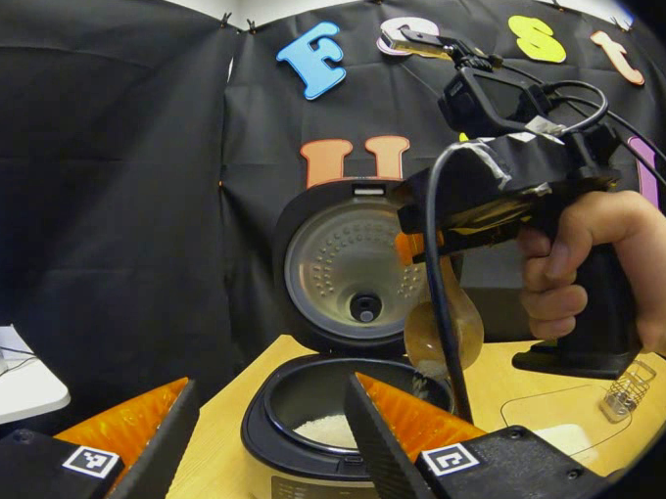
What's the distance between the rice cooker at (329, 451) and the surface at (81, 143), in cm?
86.4 centimeters.
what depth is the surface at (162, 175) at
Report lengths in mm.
747 millimeters.
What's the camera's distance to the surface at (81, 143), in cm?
54.8 centimeters.
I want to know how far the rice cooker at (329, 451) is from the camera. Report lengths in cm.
18.5 centimeters.
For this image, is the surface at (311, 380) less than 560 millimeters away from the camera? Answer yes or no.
Yes.
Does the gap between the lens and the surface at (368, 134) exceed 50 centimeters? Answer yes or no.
Yes.
